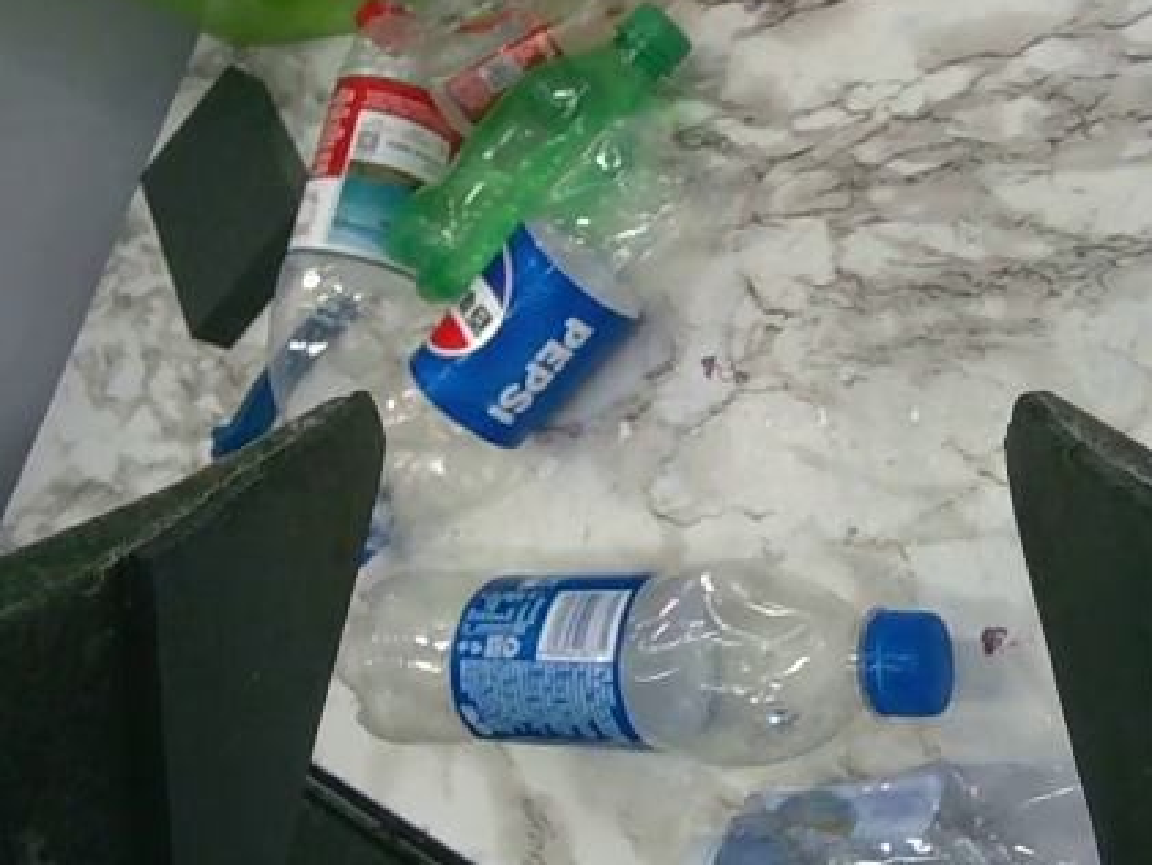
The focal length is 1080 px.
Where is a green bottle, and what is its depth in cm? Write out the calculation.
Location: (567, 102)
Endpoints: (411, 268), (661, 14)
Apparent size = √((661 - 411)² + (268 - 14)²) = 356 px
True size ≈ 15.3 cm
Distance = focal length · true size / apparent size = 1080 · 15.3 / 356 = 46.4 cm
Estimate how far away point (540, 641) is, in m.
0.356
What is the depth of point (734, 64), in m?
0.474
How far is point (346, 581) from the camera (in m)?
0.138
